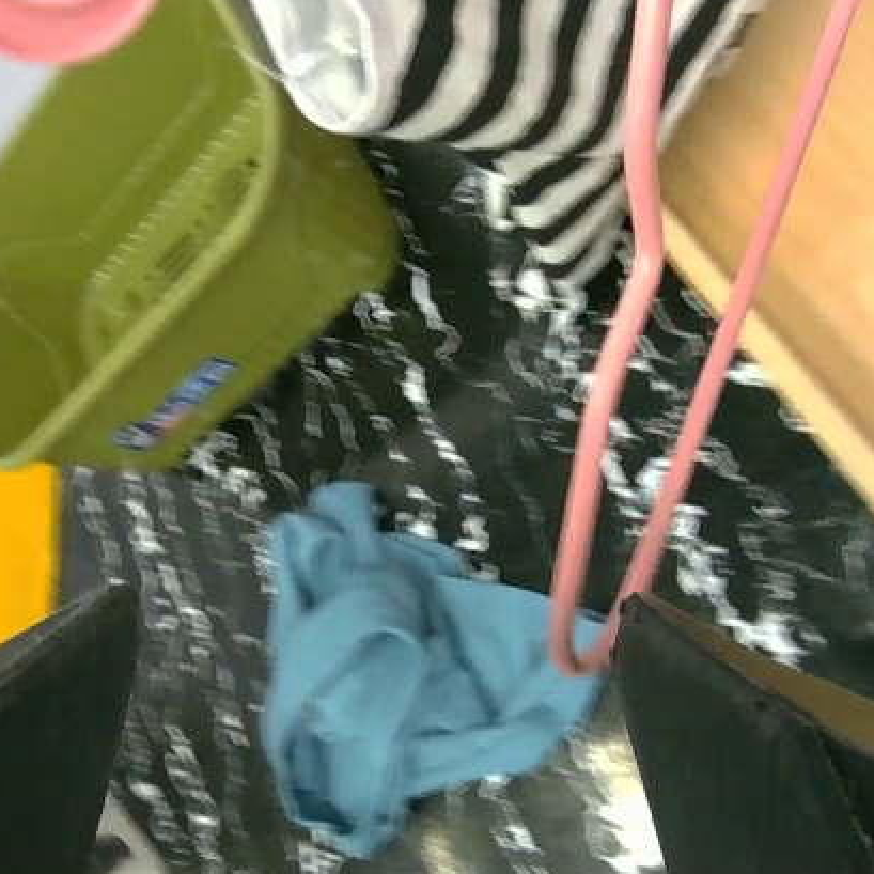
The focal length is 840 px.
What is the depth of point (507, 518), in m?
0.573
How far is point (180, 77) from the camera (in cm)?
70.4
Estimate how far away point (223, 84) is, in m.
0.720
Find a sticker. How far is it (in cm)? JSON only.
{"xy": [206, 381], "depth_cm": 65.5}
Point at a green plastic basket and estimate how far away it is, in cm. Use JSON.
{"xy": [167, 231], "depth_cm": 79.5}
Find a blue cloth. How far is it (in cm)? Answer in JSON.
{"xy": [419, 687], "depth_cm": 53.6}
